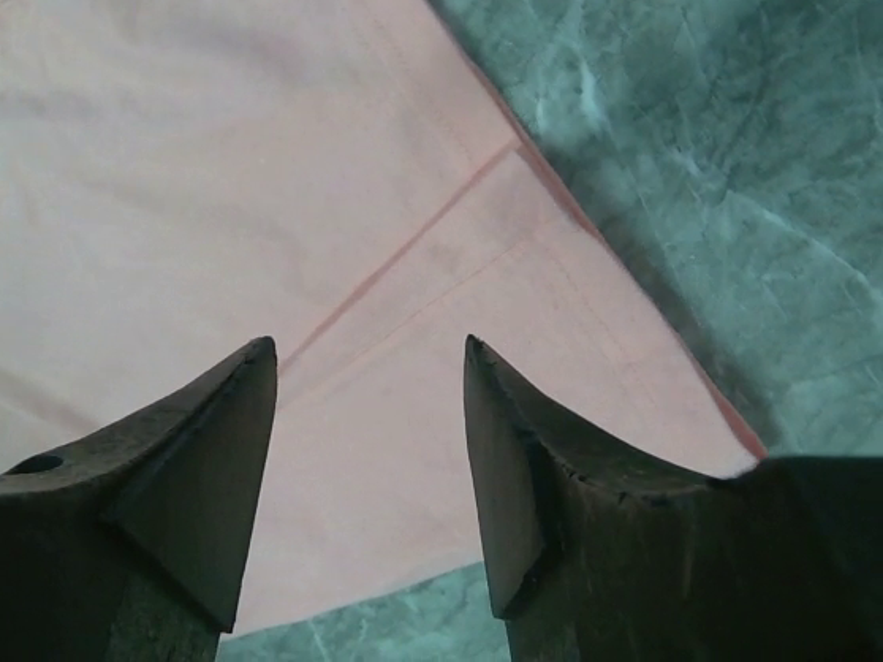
The distance from the gripper fingertips to the pink cloth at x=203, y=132 is what? Roughly is fine.
Answer: ~6 inches
